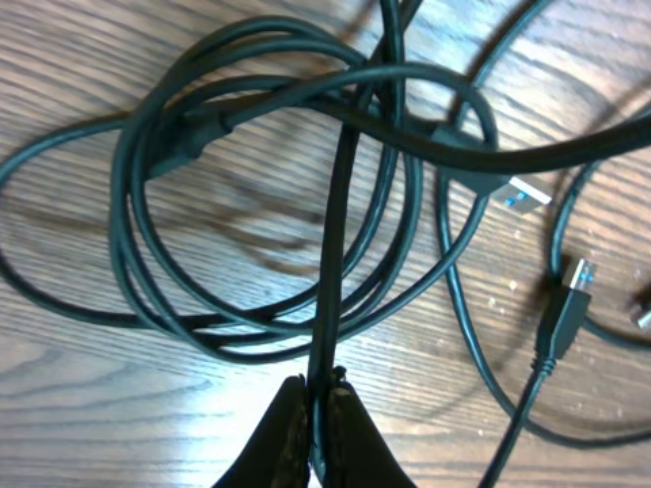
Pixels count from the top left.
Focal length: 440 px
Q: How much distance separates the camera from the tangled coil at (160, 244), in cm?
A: 15.0 cm.
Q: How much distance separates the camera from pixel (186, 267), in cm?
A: 16.8 cm.
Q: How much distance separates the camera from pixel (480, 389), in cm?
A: 20.2 cm.
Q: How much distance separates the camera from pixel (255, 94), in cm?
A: 13.9 cm.
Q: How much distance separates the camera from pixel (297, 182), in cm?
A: 15.8 cm.
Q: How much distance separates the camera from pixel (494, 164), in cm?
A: 9.5 cm.
